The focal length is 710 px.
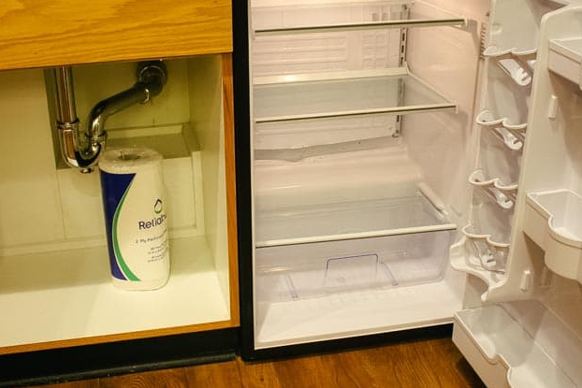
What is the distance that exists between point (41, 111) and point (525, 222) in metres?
1.04

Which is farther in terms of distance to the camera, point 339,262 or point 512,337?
point 339,262

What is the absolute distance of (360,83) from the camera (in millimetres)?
1775

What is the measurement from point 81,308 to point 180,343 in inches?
8.9

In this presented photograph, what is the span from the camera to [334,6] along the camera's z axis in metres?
1.65

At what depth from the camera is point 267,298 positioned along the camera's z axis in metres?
1.63

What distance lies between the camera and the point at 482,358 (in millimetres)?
1345

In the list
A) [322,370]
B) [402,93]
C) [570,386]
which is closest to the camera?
[570,386]

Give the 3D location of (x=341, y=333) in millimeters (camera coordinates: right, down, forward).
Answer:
(108, 296, 1519)

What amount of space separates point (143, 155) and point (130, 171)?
6 cm

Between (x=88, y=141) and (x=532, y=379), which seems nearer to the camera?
(x=532, y=379)

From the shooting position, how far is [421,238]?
5.82 ft

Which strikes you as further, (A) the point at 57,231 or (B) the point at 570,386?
(A) the point at 57,231

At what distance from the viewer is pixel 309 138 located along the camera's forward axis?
1.83 metres

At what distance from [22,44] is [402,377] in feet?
3.18

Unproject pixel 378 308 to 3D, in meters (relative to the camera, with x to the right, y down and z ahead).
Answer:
(0.20, 0.26, 1.60)

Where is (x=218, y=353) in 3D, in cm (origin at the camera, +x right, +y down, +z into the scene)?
(-15, 34, 151)

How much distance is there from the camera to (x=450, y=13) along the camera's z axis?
5.02 ft

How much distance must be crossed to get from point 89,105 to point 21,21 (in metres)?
0.55

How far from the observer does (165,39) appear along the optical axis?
115cm

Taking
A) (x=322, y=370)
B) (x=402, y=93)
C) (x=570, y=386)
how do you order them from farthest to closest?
(x=402, y=93), (x=322, y=370), (x=570, y=386)

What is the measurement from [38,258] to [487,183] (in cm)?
104

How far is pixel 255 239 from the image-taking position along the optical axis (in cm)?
155
